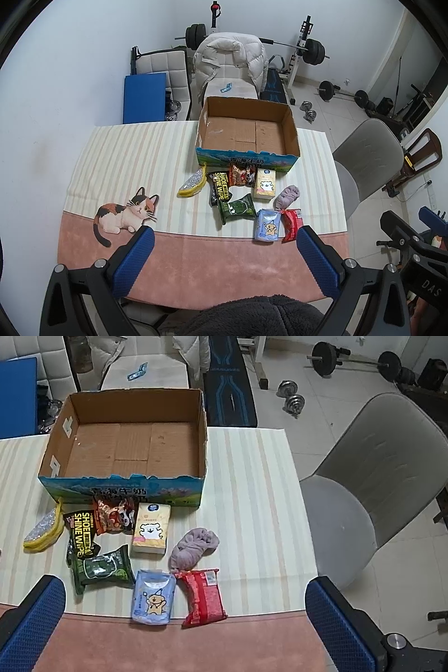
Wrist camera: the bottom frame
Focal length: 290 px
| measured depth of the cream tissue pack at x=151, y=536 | 51.6 cm |
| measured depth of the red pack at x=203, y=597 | 47.2 cm |
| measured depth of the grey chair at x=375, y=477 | 81.0 cm |
